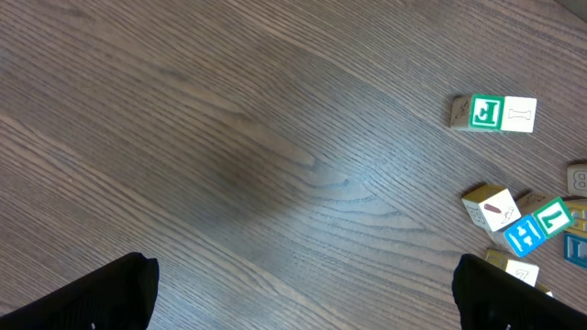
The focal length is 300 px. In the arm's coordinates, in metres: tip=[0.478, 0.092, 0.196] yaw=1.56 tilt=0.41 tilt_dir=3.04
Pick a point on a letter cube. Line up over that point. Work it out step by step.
Letter cube: at (490, 204)
Spot straight below the gripper: (285, 190)
Gap right in the image ~ 0.186 m
Gap up in the image ~ -0.007 m
Image right, in the arm's axes = (cos(yaw), sin(yaw)) = (cos(1.56), sin(1.56)) = (0.011, 1.000)
Image up, in the arm's axes = (-sin(yaw), cos(yaw)) = (-1.000, 0.011)
Move = gap right * image right + gap up * image up = 0.186 * (0.011, 1.000) + (-0.007) * (-1.000, 0.011) = (0.009, 0.186) m
New position = tip + move = (0.478, 0.092) + (0.009, 0.186) = (0.487, 0.278) m
Distance to move = sqrt(0.009**2 + 0.186**2) = 0.186 m
Lined up already (within 0.02 m)? 0.186 >= 0.02, so no
